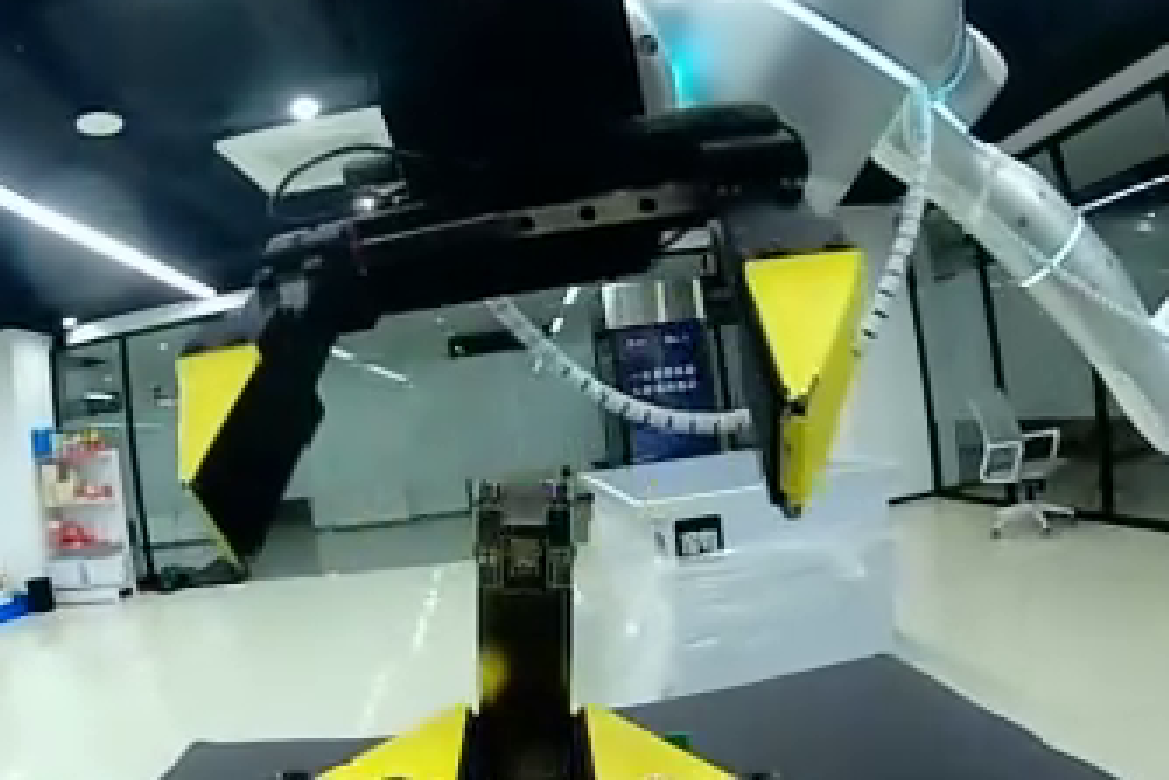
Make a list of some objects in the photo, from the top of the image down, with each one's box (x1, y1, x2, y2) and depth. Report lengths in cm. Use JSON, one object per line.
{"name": "white office chair", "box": [970, 392, 1074, 539], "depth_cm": 397.5}
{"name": "white shelf", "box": [38, 448, 133, 602], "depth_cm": 509.5}

